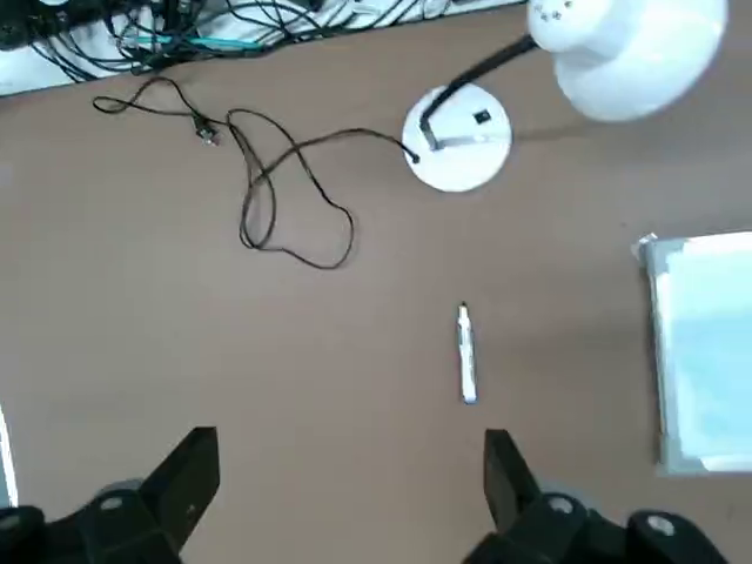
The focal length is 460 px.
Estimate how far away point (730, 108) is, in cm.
56.2
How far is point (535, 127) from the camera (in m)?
0.59
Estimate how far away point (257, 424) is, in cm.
65.5
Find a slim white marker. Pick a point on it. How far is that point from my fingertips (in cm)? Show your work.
Where the fingertips would meet: pixel (353, 436), depth ≈ 15.6 cm
Slim white marker: pixel (467, 354), depth ≈ 60.9 cm
Ahead = object depth - fingertip depth = 60.9 - 15.6 = 45.3 cm
Right of the fingertips ≈ 12.7 cm
Down from the fingertips ≈ 3.7 cm
Total distance = sqrt(ahead^2 + right^2 + down^2) = sqrt(45.3^2 + 12.7^2 + 3.7^2) = 47.2 cm
